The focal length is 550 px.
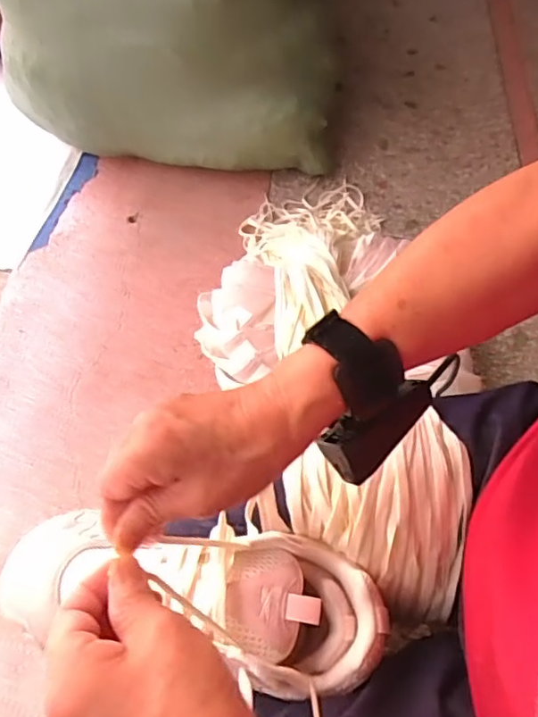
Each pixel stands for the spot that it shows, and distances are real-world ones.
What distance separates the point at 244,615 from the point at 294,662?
6.3 cm

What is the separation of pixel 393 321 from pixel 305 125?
0.882m

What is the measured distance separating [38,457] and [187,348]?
299 millimetres

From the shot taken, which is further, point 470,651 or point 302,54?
point 302,54

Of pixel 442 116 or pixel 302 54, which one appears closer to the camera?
pixel 302 54

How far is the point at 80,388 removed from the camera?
0.976 metres

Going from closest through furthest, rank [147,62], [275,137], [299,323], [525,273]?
[525,273], [299,323], [147,62], [275,137]

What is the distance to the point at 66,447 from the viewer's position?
93.3cm

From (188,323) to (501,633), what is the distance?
2.583 ft

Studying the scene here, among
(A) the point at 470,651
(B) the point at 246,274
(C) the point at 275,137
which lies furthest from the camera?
(C) the point at 275,137

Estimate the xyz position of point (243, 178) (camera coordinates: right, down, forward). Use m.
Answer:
(-0.056, -0.390, 1.143)

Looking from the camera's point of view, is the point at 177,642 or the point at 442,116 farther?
the point at 442,116

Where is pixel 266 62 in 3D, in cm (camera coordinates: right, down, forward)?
(-0.5, -56.0, 97.6)

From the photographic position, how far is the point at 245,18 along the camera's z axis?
90.8 centimetres

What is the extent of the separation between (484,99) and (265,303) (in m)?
0.860

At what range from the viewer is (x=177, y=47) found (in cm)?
94.8

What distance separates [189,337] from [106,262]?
0.850 ft

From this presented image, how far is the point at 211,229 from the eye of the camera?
1.101 m

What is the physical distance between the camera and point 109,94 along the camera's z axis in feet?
3.272

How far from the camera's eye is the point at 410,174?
3.776 feet

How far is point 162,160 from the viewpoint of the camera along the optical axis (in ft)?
3.703

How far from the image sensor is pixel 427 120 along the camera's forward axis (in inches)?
47.86

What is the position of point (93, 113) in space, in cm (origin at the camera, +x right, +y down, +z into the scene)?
(-34.8, -48.5, 104.1)
